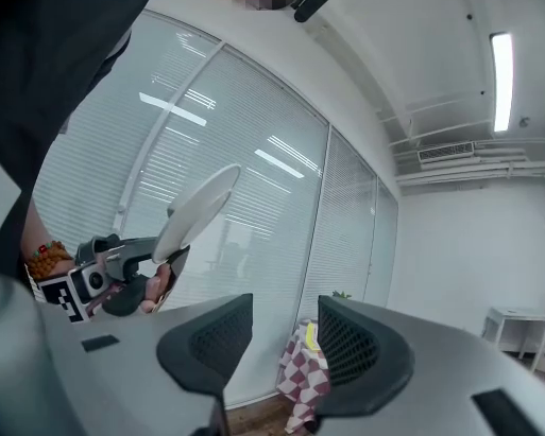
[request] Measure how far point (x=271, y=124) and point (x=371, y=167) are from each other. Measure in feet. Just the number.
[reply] 4.8
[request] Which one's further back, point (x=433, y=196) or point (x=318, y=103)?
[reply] point (x=433, y=196)
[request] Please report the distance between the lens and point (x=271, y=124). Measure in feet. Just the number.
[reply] 3.2
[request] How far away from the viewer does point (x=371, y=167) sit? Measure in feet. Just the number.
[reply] 5.8
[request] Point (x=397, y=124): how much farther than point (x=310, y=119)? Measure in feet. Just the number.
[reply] 2.5
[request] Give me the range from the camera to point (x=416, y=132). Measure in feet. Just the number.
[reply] 6.1
